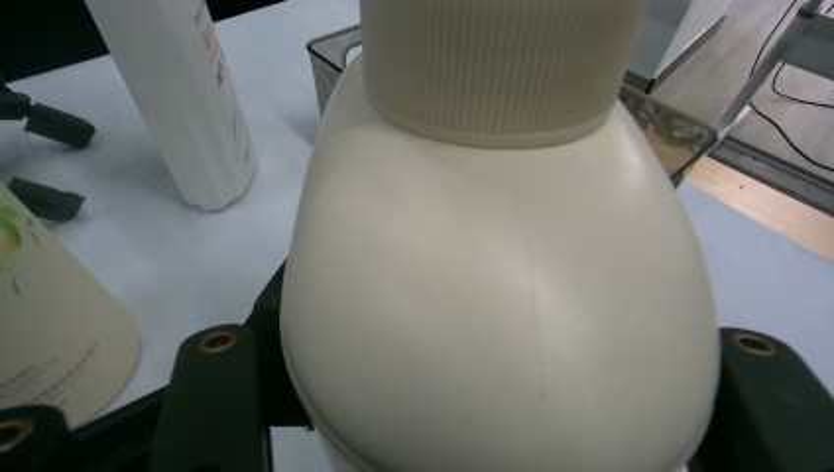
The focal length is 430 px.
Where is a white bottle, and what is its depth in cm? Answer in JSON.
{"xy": [158, 32], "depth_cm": 22.1}
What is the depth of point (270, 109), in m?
0.399
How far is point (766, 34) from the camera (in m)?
1.951
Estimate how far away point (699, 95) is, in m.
1.618
